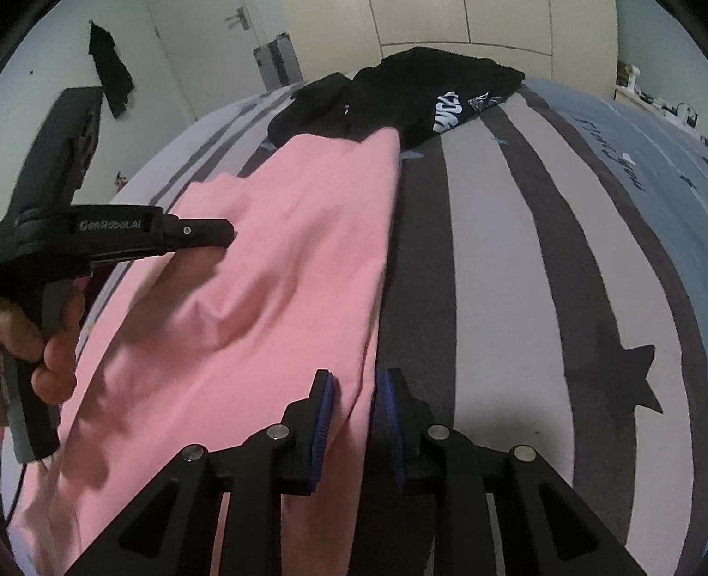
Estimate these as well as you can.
[request] How far away from the viewer does pixel <591, 295> sit?
[reply] 12.8 centimetres
[request] How far away from the viewer does the striped bed seen at <495, 260> sit?
[reply] 15.8 centimetres
[request] How far away from the viewer does the pink garment seen at <288, 260> sit?
[reply] 16.0 centimetres
[request] How far away from the viewer does pixel <420, 300> sit?
[reply] 15.2 centimetres
[request] How far away from the viewer does pixel <338, 355> sit?
[reply] 13.3 centimetres
[request] How far away from the viewer does pixel <190, 167> sit?
[reply] 40.2 centimetres
